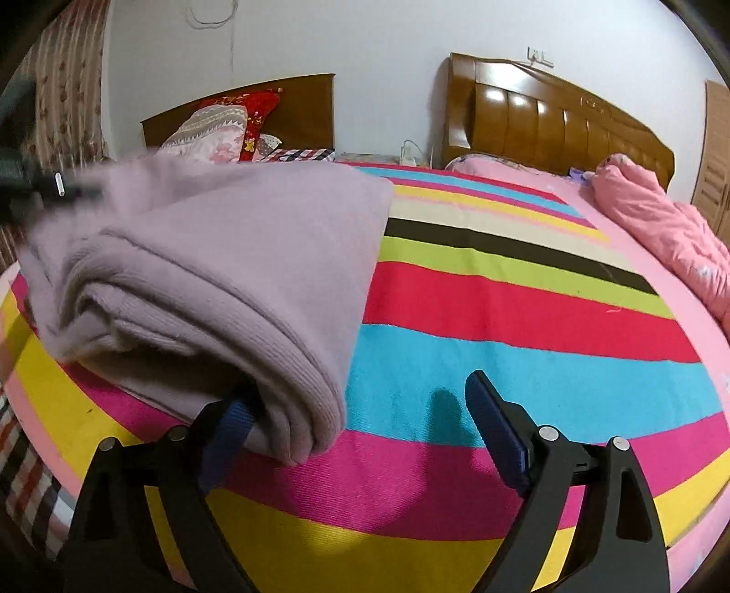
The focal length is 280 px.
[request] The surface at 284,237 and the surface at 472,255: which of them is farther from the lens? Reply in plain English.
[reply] That would be the surface at 472,255.
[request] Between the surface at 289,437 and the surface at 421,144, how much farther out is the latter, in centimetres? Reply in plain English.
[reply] 127.4 cm farther.
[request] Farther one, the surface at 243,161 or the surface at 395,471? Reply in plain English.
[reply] The surface at 243,161 is more distant.
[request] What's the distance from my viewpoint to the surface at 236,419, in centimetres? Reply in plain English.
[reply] The camera is 8.2 cm from the surface at 236,419.
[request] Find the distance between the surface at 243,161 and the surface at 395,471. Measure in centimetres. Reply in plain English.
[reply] I'd say 133.2 cm.
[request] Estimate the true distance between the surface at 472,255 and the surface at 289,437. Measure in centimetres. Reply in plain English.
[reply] About 19.3 cm.
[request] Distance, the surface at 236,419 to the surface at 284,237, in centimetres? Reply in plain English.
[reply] Roughly 6.6 cm.
